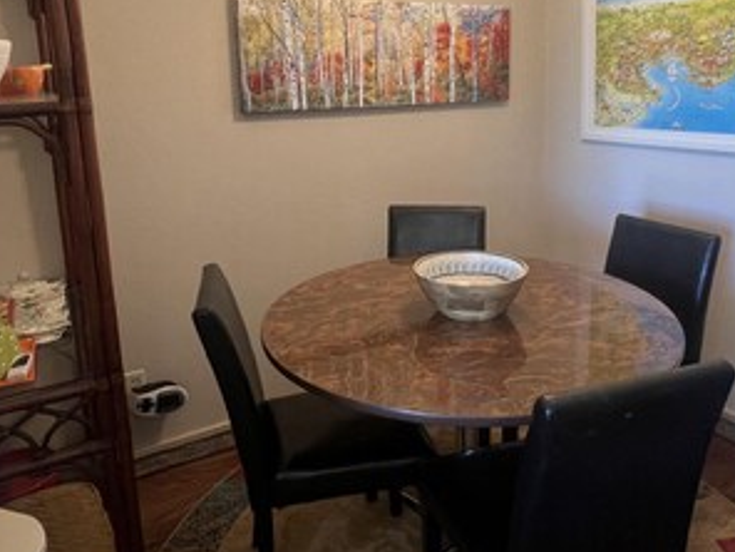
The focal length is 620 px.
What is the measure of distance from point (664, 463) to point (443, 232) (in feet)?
4.44

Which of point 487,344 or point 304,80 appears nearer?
point 487,344

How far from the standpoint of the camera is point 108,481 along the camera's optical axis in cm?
168

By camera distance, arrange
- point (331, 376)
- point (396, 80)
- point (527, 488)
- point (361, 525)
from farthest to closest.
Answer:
point (396, 80) > point (361, 525) > point (331, 376) > point (527, 488)

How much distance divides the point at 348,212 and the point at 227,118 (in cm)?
66

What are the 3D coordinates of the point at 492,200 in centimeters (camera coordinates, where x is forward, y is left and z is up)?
(305, -65, 41)

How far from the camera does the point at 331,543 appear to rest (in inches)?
82.7

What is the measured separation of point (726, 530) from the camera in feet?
6.63

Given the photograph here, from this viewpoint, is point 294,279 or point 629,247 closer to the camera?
point 629,247

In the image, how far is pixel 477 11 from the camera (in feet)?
8.90

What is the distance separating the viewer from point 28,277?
215 centimetres

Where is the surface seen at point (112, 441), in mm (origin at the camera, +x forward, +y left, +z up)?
(1649, 614, -380)

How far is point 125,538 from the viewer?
169cm

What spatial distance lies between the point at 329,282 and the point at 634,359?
967 mm

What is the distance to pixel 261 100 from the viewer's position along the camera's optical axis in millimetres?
2357

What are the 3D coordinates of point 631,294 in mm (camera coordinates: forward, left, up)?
(1802, -791, -39)

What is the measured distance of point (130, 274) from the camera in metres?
2.34

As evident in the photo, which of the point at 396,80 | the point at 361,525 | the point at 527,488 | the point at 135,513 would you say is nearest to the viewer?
the point at 527,488

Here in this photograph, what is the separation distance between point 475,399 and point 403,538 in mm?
1005

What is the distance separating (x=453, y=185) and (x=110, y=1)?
5.36ft

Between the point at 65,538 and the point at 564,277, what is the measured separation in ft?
5.12

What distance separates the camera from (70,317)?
1808mm

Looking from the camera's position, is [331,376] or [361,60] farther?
[361,60]
